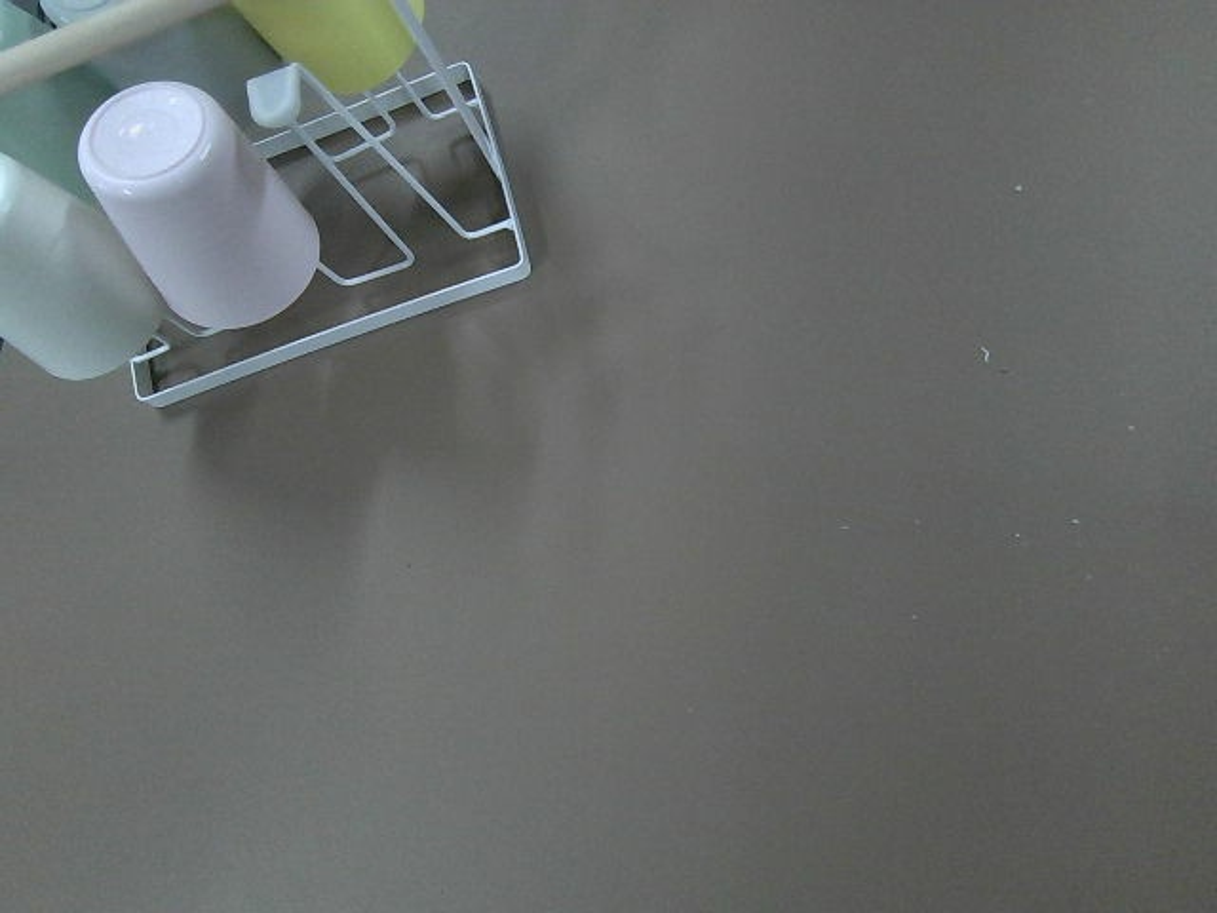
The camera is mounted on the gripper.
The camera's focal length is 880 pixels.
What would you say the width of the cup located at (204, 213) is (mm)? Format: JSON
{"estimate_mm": 64}

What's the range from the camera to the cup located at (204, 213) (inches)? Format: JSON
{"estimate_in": 13.5}

